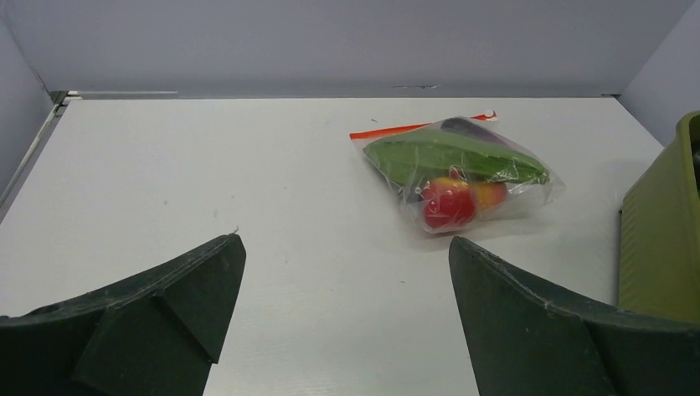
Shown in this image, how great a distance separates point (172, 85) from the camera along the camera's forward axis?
0.691m

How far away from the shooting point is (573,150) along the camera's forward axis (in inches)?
26.33

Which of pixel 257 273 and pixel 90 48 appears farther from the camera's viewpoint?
pixel 90 48

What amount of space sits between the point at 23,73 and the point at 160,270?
72.7 cm

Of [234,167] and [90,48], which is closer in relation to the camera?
[234,167]

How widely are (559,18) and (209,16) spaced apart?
64.6 centimetres

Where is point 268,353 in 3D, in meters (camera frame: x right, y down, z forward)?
(-0.089, 0.170, 0.395)

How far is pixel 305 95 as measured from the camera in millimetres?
741

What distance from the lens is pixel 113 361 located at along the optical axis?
0.074 meters

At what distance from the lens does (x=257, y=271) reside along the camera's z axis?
457 millimetres

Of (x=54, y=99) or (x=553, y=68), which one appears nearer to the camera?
(x=54, y=99)

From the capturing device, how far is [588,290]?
0.476 m

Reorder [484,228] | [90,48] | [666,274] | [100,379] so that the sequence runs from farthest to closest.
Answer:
[90,48], [484,228], [666,274], [100,379]

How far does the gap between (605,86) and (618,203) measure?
0.390m

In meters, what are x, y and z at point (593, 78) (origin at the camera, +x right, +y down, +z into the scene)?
(0.550, -0.270, 0.806)

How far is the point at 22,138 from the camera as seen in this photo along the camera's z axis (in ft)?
1.901

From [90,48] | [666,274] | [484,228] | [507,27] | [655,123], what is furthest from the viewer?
[655,123]

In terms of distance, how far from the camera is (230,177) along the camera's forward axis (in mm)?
553

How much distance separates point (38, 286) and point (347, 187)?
1.312 ft

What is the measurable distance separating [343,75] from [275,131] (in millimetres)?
197

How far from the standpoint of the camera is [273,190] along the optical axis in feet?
1.790

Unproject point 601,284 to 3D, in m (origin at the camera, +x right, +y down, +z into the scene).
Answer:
(0.344, 0.118, 0.485)

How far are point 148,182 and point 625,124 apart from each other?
90.1 cm
